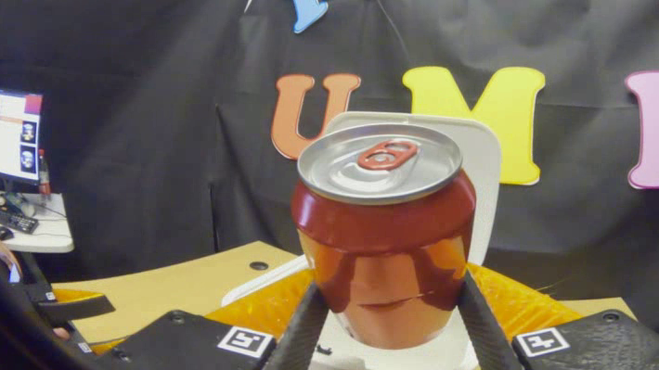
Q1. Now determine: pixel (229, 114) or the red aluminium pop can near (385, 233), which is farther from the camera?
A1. Pixel (229, 114)

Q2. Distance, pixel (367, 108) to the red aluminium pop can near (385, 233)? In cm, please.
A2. 76.2 centimeters

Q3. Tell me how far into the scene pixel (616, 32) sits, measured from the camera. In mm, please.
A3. 343 millimeters

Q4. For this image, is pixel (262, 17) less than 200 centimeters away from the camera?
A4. Yep

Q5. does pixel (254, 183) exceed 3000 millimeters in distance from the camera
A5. Nope

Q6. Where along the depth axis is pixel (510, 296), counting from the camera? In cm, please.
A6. 9.5 centimeters

